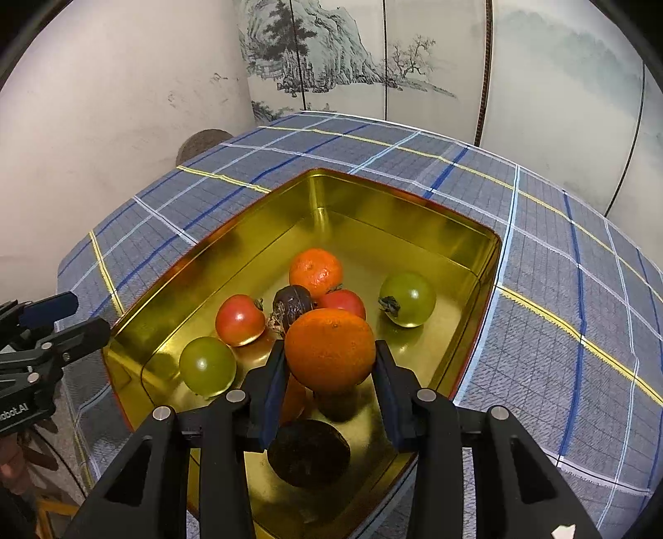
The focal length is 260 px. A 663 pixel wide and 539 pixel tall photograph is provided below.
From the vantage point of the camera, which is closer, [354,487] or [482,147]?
[354,487]

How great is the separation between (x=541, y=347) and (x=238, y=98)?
1890 mm

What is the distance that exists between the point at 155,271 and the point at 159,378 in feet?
0.41

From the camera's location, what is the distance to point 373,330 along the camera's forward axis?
168mm

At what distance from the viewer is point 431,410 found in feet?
0.22

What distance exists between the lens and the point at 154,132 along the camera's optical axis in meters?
1.03

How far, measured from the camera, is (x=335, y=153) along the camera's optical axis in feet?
1.16

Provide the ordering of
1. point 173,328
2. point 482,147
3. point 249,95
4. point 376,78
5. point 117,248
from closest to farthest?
point 173,328 → point 117,248 → point 482,147 → point 376,78 → point 249,95

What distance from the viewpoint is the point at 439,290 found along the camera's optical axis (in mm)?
183

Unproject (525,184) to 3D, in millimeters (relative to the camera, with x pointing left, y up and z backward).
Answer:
(-312, 155, -293)

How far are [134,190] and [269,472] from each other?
1.65 metres

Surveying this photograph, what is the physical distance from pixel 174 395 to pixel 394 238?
0.22m

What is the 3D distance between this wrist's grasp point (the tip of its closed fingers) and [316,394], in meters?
0.04

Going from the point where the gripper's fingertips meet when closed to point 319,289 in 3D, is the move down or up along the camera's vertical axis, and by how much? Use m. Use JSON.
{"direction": "up", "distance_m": 0.032}

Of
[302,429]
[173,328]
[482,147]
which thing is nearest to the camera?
[302,429]

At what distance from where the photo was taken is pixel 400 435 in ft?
0.21

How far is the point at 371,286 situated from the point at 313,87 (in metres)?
1.31

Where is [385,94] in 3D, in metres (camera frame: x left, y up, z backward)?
(-0.242, 0.803, -0.853)

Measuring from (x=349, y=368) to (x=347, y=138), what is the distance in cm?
41.7

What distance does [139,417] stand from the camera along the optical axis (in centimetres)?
9.7

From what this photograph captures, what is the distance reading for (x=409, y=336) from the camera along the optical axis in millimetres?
162

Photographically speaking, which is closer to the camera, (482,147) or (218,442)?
(218,442)

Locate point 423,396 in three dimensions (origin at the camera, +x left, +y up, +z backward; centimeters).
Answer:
(-3.1, -3.8, -7.4)

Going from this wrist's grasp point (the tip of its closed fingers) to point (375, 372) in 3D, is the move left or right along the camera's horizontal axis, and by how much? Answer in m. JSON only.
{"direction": "right", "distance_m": 0.018}

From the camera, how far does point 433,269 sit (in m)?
0.20

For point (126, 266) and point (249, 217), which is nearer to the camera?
point (249, 217)

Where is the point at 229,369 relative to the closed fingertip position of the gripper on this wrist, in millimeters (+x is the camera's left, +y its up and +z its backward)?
(58, -14, -4)
